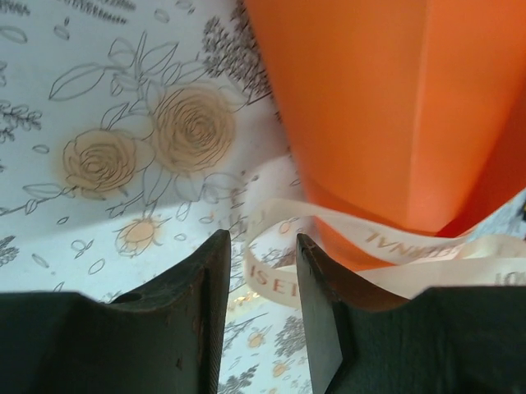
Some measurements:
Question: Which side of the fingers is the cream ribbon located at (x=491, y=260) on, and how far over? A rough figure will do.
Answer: 12 centimeters right

